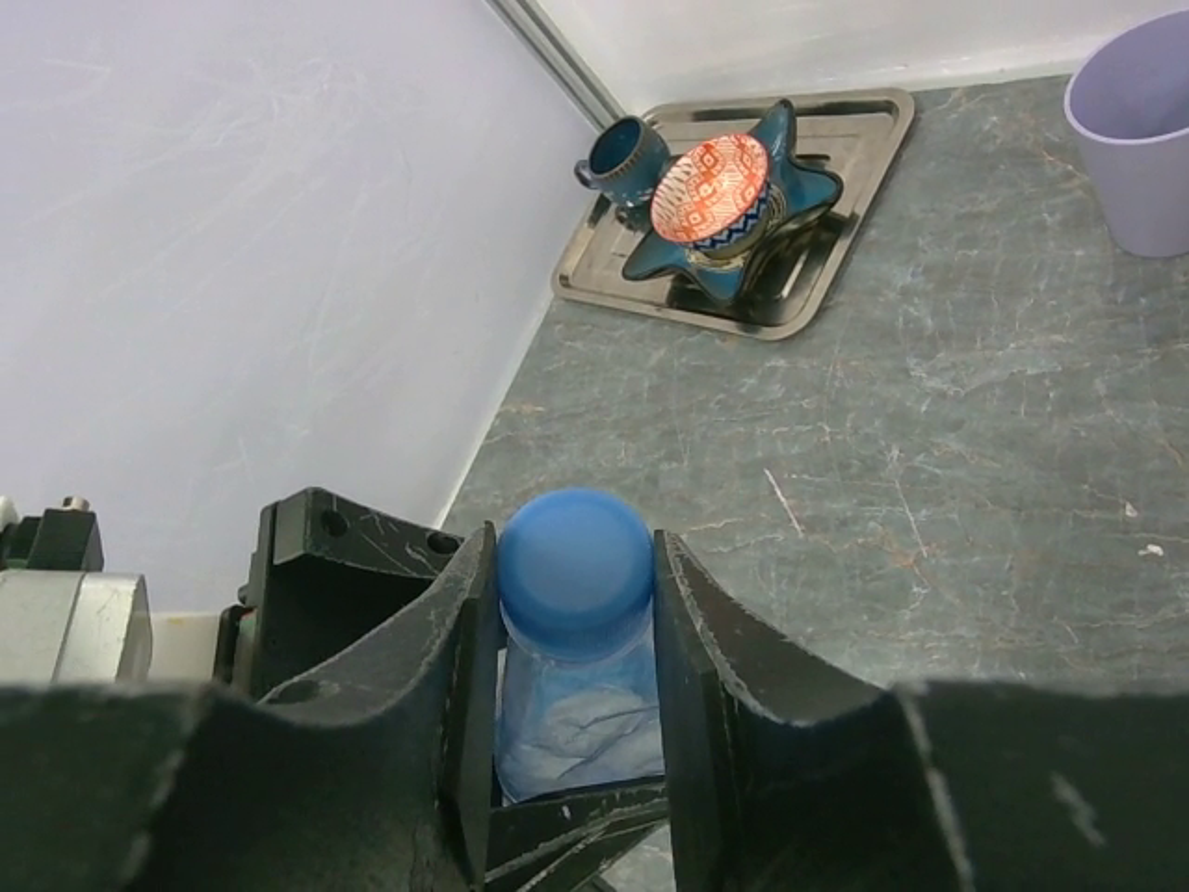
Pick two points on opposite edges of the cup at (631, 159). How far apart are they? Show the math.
True span ~ 8.2 cm
Opposite edges: (604, 193), (654, 131)
Apparent span = sqrt((654 - 604)**2 + (193 - 131)**2) = 80 px
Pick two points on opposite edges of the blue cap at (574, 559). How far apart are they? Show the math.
True span ~ 3.2 cm
Opposite edges: (574, 489), (574, 658)
Apparent span = 658 - 489 = 169 px
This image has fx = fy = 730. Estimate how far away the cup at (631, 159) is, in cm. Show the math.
Distance from the camera = focal length * true span / apparent span = 730 * 8.2 / 80 = 74.8 cm
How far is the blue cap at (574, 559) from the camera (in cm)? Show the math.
Distance from the camera = focal length * true span / apparent span = 730 * 3.2 / 169 = 13.8 cm
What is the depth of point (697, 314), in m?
0.686
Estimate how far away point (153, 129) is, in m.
0.605
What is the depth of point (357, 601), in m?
0.196
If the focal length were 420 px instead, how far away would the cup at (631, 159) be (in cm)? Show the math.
Distance from the camera = focal length * true span / apparent span = 420 * 8.2 / 80 = 43.0 cm
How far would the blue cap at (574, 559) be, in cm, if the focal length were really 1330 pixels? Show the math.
Distance from the camera = focal length * true span / apparent span = 1330 * 3.2 / 169 = 25.2 cm
